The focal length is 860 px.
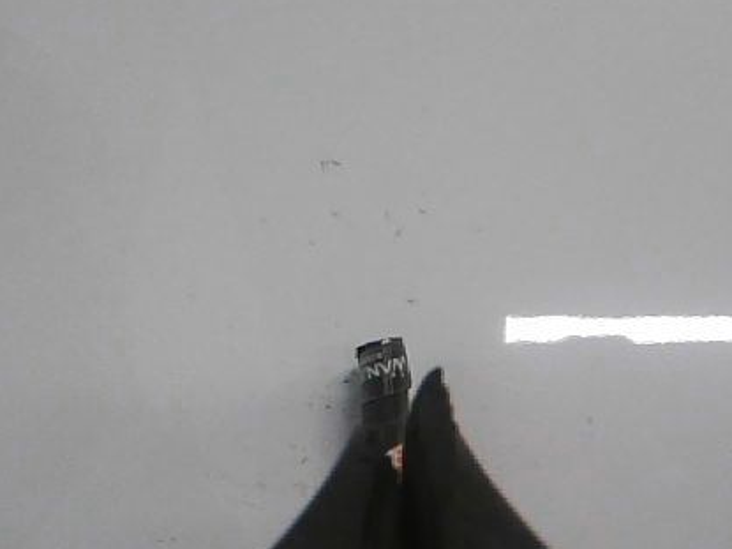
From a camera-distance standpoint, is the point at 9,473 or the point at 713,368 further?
the point at 9,473

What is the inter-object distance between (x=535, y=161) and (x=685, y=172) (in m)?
0.066

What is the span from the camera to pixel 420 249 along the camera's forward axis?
38.8cm

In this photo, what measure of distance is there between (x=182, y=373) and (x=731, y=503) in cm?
24.4

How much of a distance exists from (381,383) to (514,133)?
0.443ft

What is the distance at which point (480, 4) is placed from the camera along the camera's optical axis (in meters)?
0.401

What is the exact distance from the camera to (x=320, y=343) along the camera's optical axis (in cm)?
38.8

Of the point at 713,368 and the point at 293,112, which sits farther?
the point at 293,112

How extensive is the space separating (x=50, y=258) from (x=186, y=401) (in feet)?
0.304

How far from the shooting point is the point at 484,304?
1.250ft

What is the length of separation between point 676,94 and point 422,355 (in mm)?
163

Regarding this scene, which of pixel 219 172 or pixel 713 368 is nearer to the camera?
pixel 713 368

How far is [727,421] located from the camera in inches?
14.23

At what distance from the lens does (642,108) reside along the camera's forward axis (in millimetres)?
384

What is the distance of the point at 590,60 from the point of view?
391 mm

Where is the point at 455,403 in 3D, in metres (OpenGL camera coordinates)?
(0.040, -0.057, -0.377)

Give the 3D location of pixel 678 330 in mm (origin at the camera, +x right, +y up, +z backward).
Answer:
(135, -24, -369)

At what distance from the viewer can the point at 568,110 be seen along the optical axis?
15.30 inches

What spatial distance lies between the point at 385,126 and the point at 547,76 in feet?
0.253

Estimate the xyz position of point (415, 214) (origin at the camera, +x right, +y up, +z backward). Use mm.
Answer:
(22, 27, -390)

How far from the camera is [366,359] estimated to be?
340 millimetres
